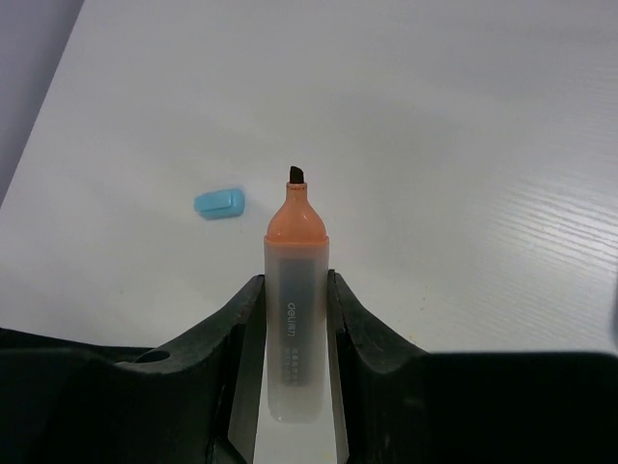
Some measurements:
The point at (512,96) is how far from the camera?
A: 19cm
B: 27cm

B

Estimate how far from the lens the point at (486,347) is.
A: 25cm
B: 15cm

A

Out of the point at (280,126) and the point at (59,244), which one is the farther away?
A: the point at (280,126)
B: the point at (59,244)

B

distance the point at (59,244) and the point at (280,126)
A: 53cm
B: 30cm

B

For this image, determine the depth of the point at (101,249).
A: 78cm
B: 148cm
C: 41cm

C

